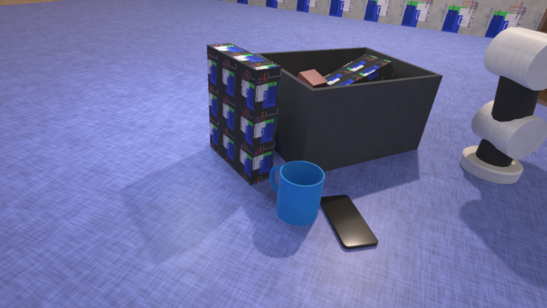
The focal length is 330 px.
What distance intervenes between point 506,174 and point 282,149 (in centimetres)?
55.8

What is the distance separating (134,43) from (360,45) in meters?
1.36

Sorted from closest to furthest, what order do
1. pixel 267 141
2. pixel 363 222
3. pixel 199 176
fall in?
pixel 363 222
pixel 267 141
pixel 199 176

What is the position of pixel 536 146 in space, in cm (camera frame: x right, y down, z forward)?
(63.9, -1.7, 78.9)

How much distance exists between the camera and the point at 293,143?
0.78 m

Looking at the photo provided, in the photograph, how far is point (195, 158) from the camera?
825 mm

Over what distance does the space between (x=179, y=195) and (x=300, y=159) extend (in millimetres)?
285

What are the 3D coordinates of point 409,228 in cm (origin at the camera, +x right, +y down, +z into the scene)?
(27.6, 15.1, 65.9)

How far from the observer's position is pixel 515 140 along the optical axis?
0.76 m

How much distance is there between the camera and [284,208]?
636 millimetres

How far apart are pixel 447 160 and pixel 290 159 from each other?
1.480 ft

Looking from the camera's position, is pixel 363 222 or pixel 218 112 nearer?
pixel 363 222

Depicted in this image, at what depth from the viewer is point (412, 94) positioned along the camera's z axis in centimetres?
82.1

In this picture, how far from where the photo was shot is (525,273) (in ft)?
1.91

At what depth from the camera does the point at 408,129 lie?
884 mm

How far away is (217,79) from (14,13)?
230.0cm

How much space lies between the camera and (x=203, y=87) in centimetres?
126.2

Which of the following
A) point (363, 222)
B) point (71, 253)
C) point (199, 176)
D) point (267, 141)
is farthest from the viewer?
point (199, 176)

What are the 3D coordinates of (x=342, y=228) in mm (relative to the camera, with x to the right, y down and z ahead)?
(134, 146, 633)

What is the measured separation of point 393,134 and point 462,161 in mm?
203

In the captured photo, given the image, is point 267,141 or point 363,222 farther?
point 267,141

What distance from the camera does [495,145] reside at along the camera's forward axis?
2.652ft
